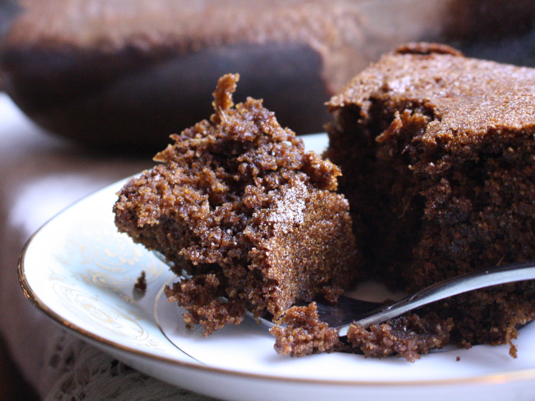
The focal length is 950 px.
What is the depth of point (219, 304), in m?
0.16
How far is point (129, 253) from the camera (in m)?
0.18
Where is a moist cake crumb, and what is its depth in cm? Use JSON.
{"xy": [241, 215], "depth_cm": 16.7}
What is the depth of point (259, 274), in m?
0.16
